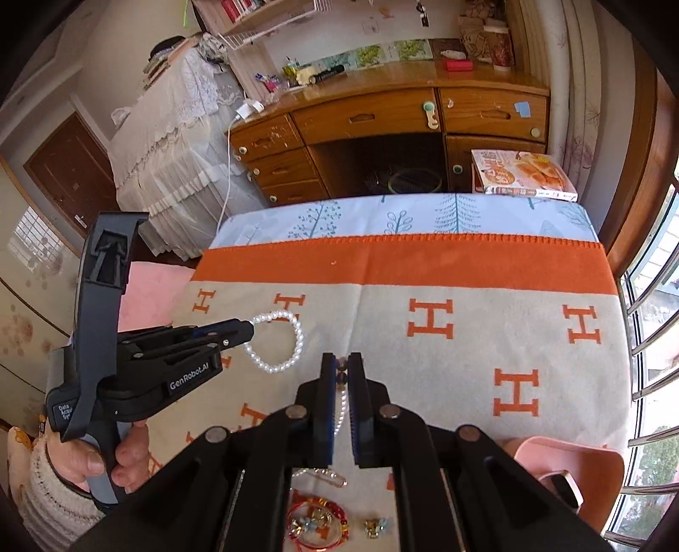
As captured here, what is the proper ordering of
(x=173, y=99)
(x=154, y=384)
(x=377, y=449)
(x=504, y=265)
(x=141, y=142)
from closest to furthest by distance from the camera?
(x=377, y=449)
(x=154, y=384)
(x=504, y=265)
(x=173, y=99)
(x=141, y=142)

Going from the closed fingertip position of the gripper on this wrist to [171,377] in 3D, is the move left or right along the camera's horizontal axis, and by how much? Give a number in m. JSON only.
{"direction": "left", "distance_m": 0.087}

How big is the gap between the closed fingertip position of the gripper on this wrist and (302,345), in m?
0.160

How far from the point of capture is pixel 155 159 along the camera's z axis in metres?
1.021

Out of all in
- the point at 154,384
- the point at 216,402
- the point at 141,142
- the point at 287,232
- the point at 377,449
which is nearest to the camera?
the point at 377,449

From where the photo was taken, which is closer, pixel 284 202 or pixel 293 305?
pixel 293 305

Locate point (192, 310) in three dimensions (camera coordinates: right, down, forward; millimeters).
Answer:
(-249, 30, 386)

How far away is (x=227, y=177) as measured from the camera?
104.5 centimetres

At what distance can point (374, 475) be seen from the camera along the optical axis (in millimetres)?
186

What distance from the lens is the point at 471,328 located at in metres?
0.228

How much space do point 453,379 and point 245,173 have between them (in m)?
1.245

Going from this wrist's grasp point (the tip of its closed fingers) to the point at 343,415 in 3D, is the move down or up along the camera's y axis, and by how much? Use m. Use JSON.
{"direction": "down", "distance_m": 0.073}

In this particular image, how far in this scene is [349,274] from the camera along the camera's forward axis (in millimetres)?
312

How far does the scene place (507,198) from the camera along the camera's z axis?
0.295 metres

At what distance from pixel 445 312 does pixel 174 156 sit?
52.38 inches

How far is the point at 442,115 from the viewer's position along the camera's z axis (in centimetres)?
58.0

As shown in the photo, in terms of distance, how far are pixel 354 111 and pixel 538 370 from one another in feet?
2.690

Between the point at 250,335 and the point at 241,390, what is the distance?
0.101 m

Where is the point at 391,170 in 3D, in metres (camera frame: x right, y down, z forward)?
(0.233, -0.564, 1.093)

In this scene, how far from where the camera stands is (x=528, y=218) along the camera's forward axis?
0.267m

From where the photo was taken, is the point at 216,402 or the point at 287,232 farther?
the point at 287,232

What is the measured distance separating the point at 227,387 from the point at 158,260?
2296mm

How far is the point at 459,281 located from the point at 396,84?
2.121 feet

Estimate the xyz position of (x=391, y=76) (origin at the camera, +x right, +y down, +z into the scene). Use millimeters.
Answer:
(167, -717, 626)

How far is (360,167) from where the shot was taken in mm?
1108

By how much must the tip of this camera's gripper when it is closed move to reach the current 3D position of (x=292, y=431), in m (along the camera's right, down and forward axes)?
(-0.016, 0.007, -0.057)

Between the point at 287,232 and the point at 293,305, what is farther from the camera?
the point at 287,232
